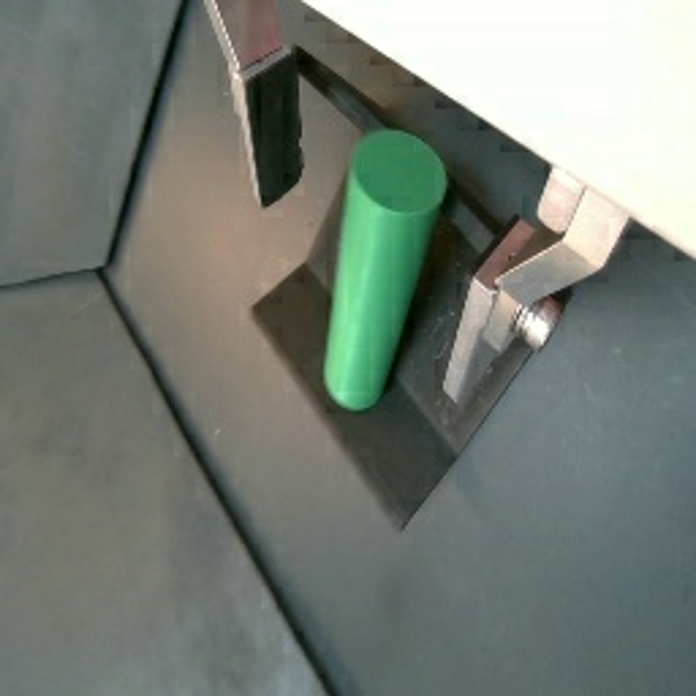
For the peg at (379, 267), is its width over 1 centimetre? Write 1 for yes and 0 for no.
1
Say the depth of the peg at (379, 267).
14.9 centimetres
